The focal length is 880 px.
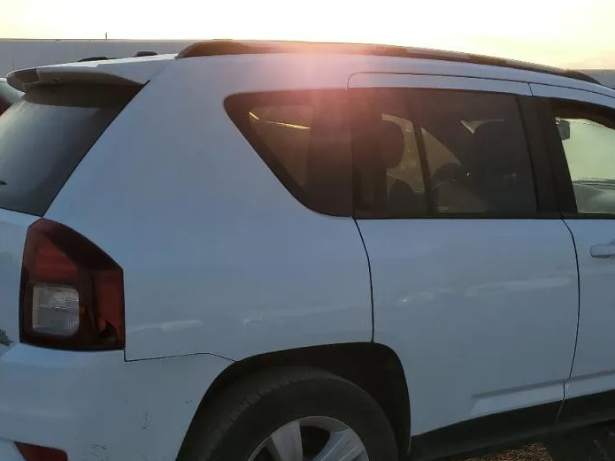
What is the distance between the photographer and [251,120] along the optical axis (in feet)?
9.24

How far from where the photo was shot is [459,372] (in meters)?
3.07

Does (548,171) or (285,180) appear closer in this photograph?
(285,180)

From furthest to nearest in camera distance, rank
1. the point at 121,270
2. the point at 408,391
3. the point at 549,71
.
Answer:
1. the point at 549,71
2. the point at 408,391
3. the point at 121,270

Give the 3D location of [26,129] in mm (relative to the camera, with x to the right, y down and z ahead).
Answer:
(-937, -333, 3063)

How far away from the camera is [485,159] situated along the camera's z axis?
10.9 feet

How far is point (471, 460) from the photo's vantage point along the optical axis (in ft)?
13.3

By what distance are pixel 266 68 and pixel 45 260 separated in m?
0.94

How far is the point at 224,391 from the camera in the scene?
2.69 meters

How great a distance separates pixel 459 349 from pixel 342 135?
2.79ft

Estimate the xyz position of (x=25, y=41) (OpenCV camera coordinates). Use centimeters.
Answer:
(-911, -608, 2987)

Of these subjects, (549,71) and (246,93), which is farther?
(549,71)

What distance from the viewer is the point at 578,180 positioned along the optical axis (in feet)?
11.5

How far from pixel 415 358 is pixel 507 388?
19.3 inches

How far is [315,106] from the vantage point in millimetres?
2946

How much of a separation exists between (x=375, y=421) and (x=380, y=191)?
775 millimetres

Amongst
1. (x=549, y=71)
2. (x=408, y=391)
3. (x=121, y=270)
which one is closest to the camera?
(x=121, y=270)

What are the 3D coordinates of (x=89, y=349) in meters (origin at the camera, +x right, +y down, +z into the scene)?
(-0.60, 0.33, 2.47)

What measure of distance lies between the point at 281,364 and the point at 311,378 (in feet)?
0.37

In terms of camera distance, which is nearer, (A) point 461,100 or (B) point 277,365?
(B) point 277,365

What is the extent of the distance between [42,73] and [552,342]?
2.07 meters

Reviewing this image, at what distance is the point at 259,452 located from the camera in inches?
110

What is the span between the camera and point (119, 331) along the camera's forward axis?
97.0 inches
